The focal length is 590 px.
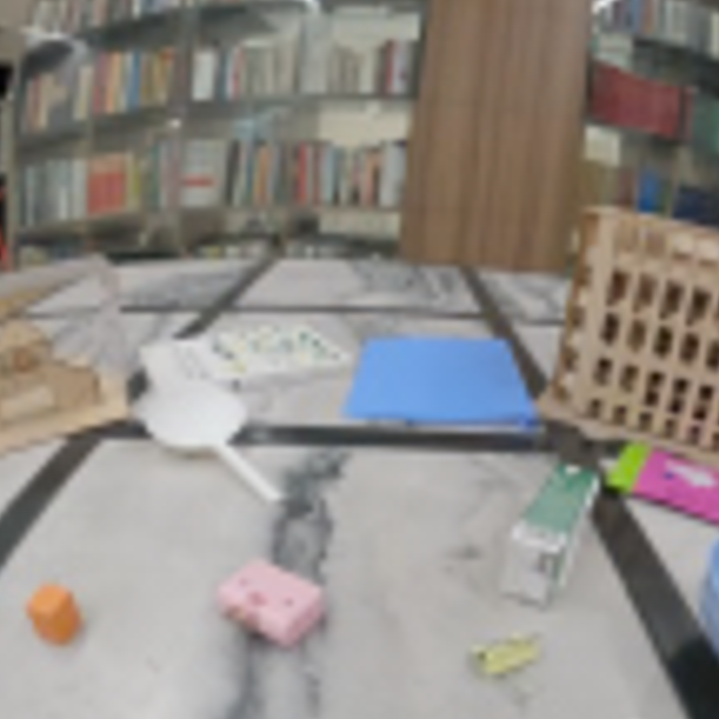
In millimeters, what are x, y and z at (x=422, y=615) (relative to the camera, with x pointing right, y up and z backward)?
(40, -177, -373)

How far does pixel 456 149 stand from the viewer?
2217 mm

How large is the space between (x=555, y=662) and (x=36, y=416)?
66.4cm

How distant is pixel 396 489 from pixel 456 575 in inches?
5.35

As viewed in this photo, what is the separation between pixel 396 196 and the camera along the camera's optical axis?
2341mm

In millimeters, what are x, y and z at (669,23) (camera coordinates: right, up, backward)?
(1222, 1555, -1949)

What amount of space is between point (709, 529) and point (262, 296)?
103.0 centimetres

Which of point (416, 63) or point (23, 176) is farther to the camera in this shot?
point (23, 176)

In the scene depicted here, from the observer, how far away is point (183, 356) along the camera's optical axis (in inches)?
33.79

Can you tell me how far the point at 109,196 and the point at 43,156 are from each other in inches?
19.65

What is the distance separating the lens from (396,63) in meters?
2.181

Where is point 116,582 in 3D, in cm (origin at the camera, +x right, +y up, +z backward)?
(-19.6, -16.2, -40.2)

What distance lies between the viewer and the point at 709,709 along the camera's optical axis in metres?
0.269

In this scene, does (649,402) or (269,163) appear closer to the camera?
(649,402)

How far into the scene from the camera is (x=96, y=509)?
0.497 meters

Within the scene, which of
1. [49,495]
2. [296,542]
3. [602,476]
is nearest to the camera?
[296,542]

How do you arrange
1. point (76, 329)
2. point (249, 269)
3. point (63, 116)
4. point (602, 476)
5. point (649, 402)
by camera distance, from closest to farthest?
point (602, 476), point (649, 402), point (76, 329), point (249, 269), point (63, 116)

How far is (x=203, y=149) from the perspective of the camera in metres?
2.352

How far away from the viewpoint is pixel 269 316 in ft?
3.709

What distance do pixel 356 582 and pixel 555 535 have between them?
0.497ft

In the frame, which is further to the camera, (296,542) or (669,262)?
(669,262)

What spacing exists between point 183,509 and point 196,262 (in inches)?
53.04

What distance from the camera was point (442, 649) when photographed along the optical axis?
0.343 metres
